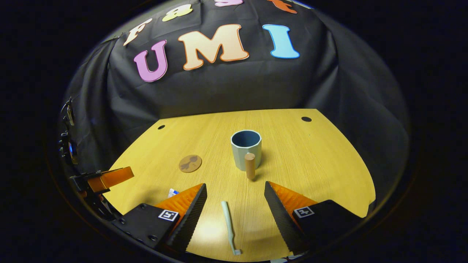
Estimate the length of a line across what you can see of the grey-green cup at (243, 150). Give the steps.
Real span ~ 7.1 cm
Edge pixels: (232, 150), (261, 150)
Apparent span = 261 - 232 = 29 px
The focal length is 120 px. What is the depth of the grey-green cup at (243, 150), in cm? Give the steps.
Distance = focal length * real span / apparent span = 120 * 7.1 / 29 = 29.4 cm
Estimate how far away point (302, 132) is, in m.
0.44
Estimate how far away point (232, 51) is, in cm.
49.4
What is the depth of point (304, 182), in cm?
24.6
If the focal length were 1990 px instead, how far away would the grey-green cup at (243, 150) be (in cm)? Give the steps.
Distance = focal length * real span / apparent span = 1990 * 7.1 / 29 = 487.2 cm
